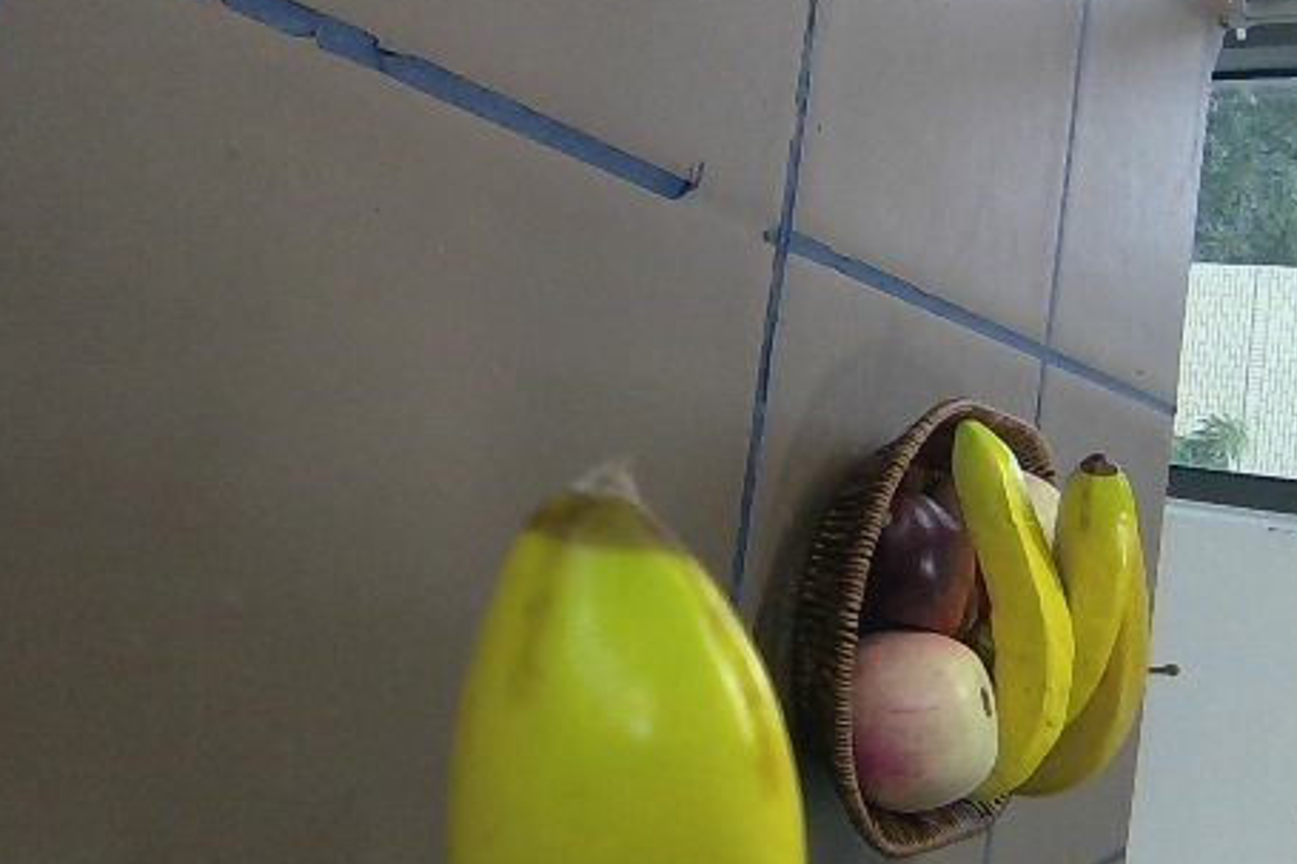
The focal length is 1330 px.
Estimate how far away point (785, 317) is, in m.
0.610
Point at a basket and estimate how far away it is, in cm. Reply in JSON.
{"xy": [830, 585], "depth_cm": 60.6}
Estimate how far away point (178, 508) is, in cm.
35.0
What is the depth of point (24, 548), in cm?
31.6
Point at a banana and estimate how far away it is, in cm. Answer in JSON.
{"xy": [1033, 628], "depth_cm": 64.1}
